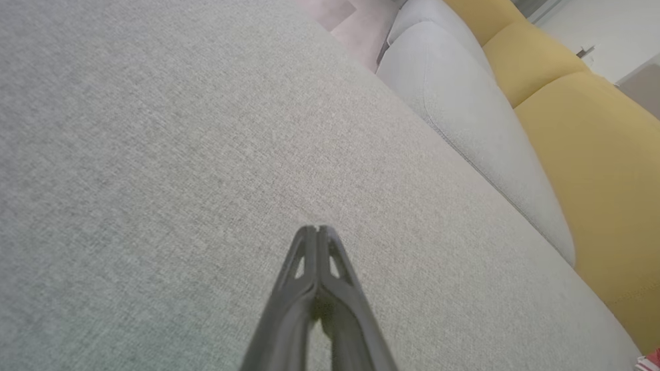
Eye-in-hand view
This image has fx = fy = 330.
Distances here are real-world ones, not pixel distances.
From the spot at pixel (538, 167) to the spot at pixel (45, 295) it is 105.3 cm.
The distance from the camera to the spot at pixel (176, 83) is 18.3 cm.
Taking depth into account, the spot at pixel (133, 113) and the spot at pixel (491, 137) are 72.7 cm apart.
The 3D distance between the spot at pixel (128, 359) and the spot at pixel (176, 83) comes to 14.3 cm.
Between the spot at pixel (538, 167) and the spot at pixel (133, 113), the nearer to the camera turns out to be the spot at pixel (133, 113).
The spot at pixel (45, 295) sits 10.2 cm from the camera.
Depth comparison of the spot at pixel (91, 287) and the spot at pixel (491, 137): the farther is the spot at pixel (491, 137).
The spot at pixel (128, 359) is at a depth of 10.7 cm.
